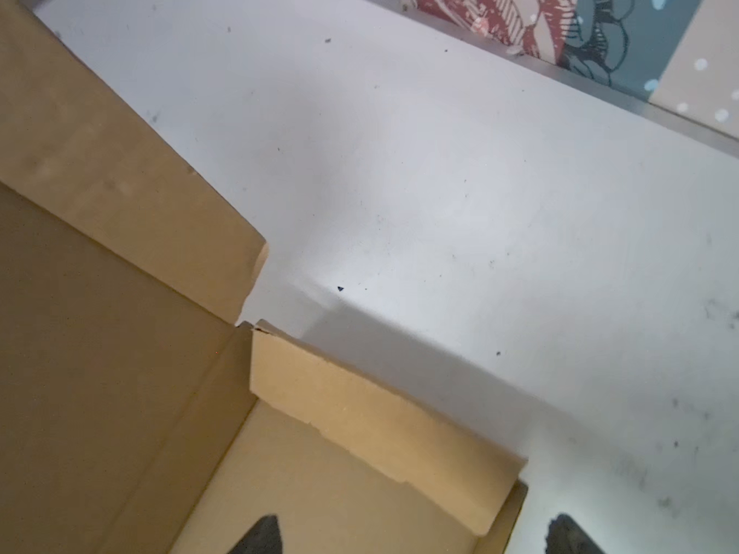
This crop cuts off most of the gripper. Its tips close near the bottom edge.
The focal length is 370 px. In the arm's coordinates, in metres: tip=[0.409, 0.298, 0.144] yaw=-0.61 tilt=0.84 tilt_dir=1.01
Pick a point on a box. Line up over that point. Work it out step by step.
Box: pixel (105, 427)
Going straight down, the gripper lands at: (423, 500)
Gap right in the picture ~ -0.135 m
Gap up in the picture ~ 0.031 m
Picture right, in the arm's axes = (cos(yaw), sin(yaw)) = (cos(-0.61), sin(-0.61)) = (0.820, -0.573)
Picture up, in the arm's axes = (-sin(yaw), cos(yaw)) = (0.573, 0.820)
Move = gap right * picture right + gap up * picture up = -0.135 * (0.820, -0.573) + 0.031 * (0.573, 0.820) = (-0.093, 0.103) m
New position = tip + move = (0.409, 0.298) + (-0.093, 0.103) = (0.316, 0.401) m
Distance to move = sqrt((-0.093)**2 + 0.103**2) = 0.139 m
Already lined up (within 0.02 m)? 0.139 >= 0.02, so no
